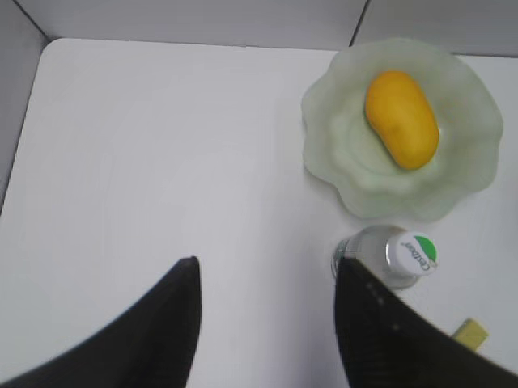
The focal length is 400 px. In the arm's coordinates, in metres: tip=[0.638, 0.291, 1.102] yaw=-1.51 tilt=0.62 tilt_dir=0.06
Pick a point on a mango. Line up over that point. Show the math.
Mango: at (401, 117)
Going straight down, the gripper lands at: (261, 282)
Offset right in the image: about 0.150 m
Offset up in the image: about 0.174 m
Image right, in the arm's axes = (cos(yaw), sin(yaw)) = (cos(-1.51), sin(-1.51)) = (0.061, -0.998)
Image up, in the arm's axes = (-sin(yaw), cos(yaw)) = (0.998, 0.061)
Move = offset right * image right + offset up * image up = 0.150 * (0.061, -0.998) + 0.174 * (0.998, 0.061) = (0.183, -0.139) m
Goal = tip + move = (0.638, 0.291) + (0.183, -0.139) = (0.821, 0.152) m
Distance to move = sqrt(0.183^2 + (-0.139)^2) = 0.230 m
Lined up to begin with (within 0.02 m)? 0.230 >= 0.02, so no
